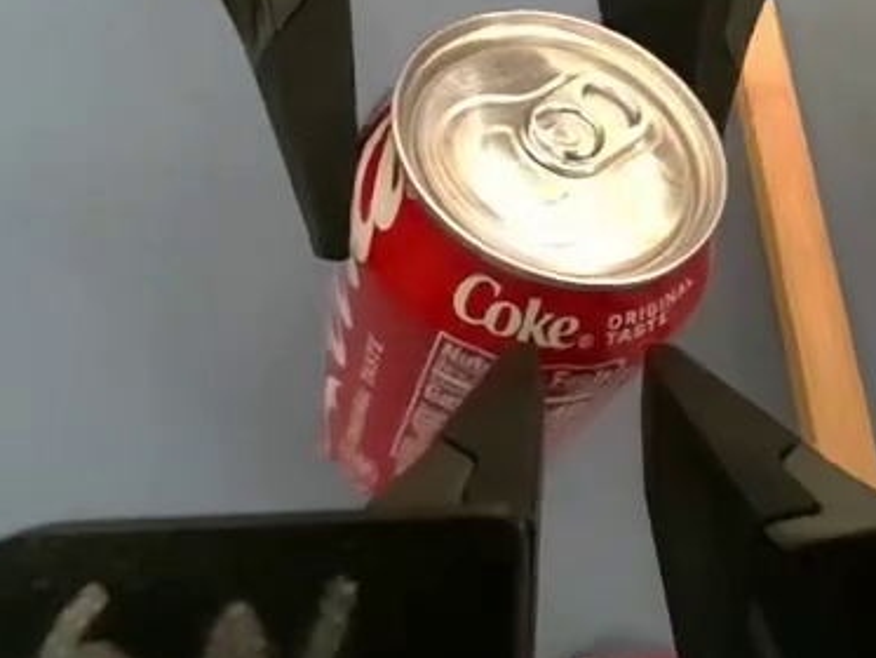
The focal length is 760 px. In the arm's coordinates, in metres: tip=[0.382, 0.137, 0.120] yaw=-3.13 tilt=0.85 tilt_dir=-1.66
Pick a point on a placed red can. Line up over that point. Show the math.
Placed red can: pixel (543, 189)
Going straight down, the gripper lands at: (603, 379)
Error right in the picture ≈ -0.012 m
Error up in the picture ≈ 0.019 m
Picture right, in the arm's axes = (cos(yaw), sin(yaw)) = (cos(-3.13), sin(-3.13)) = (-1.000, -0.012)
Picture up, in the arm's axes = (-sin(yaw), cos(yaw)) = (0.012, -1.000)
Move = error right × picture right + error up × picture up = -0.012 × (-1.000, -0.012) + 0.019 × (0.012, -1.000) = (0.012, -0.019) m
Goal = tip + move = (0.382, 0.137) + (0.012, -0.019) = (0.394, 0.118) m
Distance to move = √(0.012² + (-0.019)²) = 0.022 m
Already lined up (within 0.02 m)? 0.022 ≥ 0.02, so no
